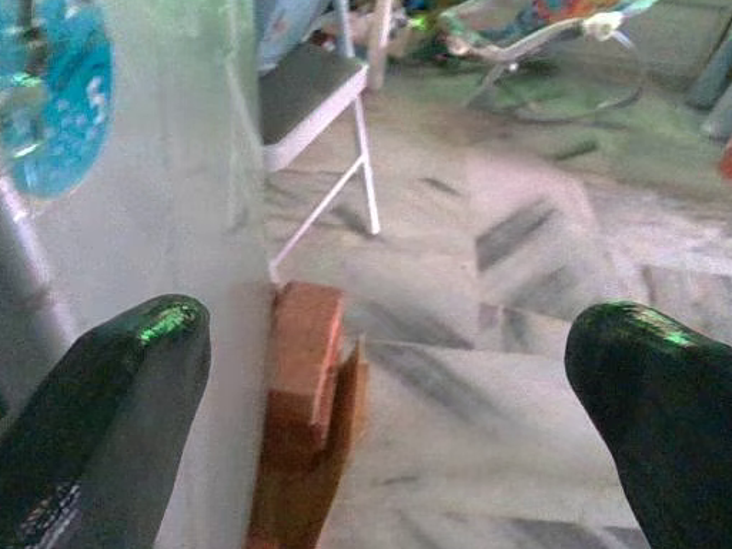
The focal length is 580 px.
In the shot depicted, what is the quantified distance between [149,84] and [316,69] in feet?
2.545

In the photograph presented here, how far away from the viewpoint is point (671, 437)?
0.247ft

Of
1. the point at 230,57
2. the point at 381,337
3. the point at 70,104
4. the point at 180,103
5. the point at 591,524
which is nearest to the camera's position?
the point at 70,104

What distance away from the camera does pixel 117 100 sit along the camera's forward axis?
0.752 feet

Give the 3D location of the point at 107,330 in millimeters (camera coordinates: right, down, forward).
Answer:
(-36, 8, 80)

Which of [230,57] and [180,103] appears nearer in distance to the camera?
[180,103]

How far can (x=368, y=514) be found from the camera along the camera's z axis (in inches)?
32.95

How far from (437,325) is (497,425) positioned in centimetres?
23.3

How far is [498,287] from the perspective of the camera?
1.221 metres

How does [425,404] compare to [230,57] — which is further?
[425,404]

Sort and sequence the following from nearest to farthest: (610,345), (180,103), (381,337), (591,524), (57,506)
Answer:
(57,506), (610,345), (180,103), (591,524), (381,337)

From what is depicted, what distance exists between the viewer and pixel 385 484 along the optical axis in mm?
871

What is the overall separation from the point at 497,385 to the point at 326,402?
1.154 ft

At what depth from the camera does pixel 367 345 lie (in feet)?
3.484

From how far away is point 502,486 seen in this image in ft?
2.908

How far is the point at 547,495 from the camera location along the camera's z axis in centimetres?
88.5

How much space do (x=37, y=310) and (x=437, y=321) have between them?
96.9 centimetres

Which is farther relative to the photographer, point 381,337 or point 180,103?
point 381,337

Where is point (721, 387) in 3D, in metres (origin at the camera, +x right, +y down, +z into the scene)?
(0.042, 0.014, 0.069)

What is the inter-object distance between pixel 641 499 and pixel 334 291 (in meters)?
0.814

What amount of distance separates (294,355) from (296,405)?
71 millimetres

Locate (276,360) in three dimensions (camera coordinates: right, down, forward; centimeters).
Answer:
(-12.3, 11.7, 78.6)

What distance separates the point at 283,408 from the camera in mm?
769
